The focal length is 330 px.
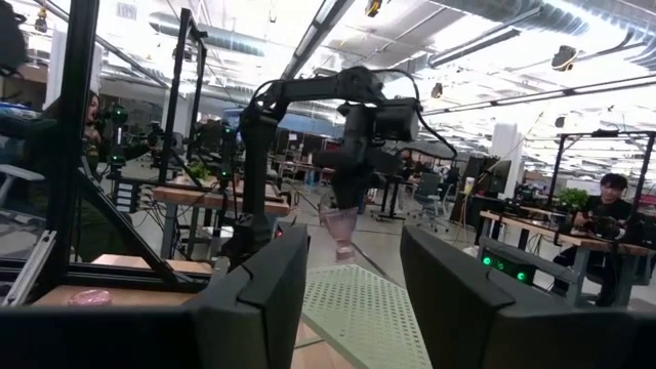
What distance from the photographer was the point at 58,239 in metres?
0.649

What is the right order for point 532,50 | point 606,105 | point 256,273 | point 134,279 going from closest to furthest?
1. point 256,273
2. point 134,279
3. point 532,50
4. point 606,105

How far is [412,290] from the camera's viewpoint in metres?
0.095

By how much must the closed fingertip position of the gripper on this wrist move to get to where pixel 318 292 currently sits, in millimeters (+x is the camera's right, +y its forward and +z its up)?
(-23, 386, -145)

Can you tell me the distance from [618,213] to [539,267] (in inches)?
33.91

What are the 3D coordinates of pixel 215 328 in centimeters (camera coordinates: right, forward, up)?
(-1.3, 4.0, -1.8)

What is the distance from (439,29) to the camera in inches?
168.29

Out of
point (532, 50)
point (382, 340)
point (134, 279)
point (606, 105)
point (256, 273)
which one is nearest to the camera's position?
point (256, 273)

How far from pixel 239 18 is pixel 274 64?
0.850m

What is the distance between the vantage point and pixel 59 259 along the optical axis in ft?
2.142

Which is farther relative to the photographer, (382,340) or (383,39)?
(383,39)

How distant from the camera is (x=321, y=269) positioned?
0.601 meters

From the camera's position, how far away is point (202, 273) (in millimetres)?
789

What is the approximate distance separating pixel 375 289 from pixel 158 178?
186.3 cm

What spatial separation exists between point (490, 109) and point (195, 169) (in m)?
4.890

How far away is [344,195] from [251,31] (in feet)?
16.782

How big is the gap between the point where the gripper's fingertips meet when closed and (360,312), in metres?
0.379

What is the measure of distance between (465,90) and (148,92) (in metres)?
5.021

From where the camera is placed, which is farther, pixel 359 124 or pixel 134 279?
pixel 134 279

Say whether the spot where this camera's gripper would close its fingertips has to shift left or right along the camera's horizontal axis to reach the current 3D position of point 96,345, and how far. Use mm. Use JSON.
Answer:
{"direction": "left", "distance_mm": 35}

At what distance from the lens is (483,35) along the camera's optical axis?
398.0 cm

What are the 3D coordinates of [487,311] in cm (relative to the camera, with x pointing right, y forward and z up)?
(2.9, 6.0, -2.3)

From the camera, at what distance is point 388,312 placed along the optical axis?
466 mm

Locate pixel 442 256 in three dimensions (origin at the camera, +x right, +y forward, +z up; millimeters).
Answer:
(28, 81, -18)

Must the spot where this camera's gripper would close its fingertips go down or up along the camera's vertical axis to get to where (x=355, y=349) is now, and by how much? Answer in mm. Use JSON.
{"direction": "down", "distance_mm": 162}

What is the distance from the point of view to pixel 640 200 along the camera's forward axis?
2932mm

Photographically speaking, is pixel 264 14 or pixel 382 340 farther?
pixel 264 14
